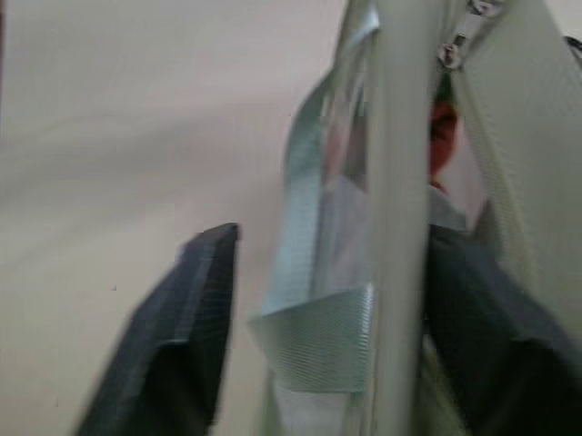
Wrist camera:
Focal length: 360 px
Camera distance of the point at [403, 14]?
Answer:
3.2 in
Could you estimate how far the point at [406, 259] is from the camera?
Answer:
3.0 in
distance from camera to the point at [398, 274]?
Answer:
3.0 in
